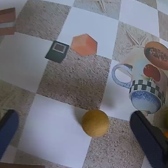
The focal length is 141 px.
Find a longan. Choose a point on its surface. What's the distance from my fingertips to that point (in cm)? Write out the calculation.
Where the fingertips would meet: pixel (72, 106), depth ≈ 13.1 cm
Longan: pixel (95, 122), depth ≈ 11.2 cm
Ahead = object depth - fingertip depth = 11.2 - 13.1 = -1.9 cm
Right of the fingertips ≈ 1.9 cm
Down from the fingertips ≈ 1.0 cm
Total distance = √(ahead² + right² + down²) = √((-1.9)² + 1.9² + 1.0²) = 2.9 cm
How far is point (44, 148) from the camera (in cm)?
11.9
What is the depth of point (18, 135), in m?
0.121
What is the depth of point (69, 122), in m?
0.130
